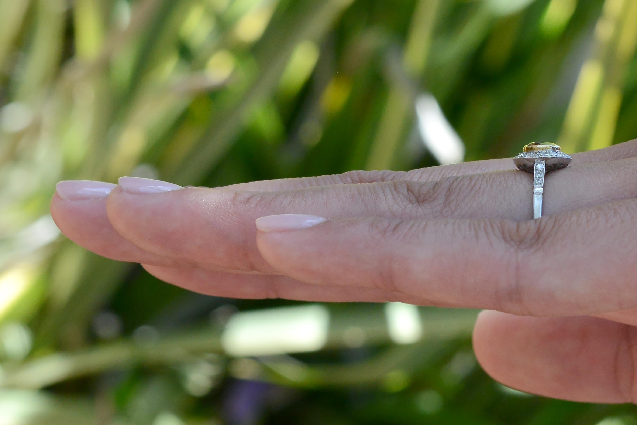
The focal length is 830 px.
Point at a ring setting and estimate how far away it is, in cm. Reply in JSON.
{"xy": [540, 167], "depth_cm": 13.6}
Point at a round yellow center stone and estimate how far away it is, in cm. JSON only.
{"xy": [541, 146], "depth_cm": 13.8}
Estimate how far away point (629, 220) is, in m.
0.120
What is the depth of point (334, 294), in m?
0.147
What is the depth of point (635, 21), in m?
0.198
